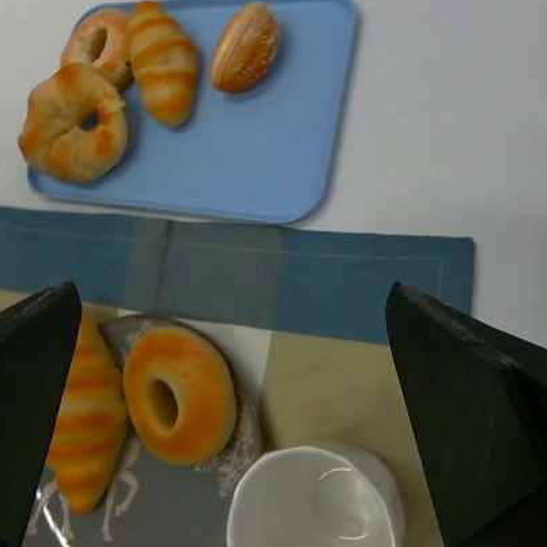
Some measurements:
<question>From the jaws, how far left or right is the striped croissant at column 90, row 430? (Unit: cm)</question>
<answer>Left: 10.0 cm</answer>
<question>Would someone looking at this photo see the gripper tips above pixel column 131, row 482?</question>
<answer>Yes</answer>
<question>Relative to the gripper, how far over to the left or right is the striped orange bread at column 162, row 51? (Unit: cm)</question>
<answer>Left: 6.2 cm</answer>
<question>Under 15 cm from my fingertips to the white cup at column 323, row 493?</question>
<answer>No</answer>
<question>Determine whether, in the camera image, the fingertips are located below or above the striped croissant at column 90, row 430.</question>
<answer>Above</answer>
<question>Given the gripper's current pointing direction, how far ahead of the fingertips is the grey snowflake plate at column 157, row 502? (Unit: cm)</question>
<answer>1.7 cm</answer>
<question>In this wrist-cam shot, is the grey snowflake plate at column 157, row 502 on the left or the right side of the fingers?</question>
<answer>Left</answer>
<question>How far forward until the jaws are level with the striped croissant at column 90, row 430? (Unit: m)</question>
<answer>0.054 m</answer>
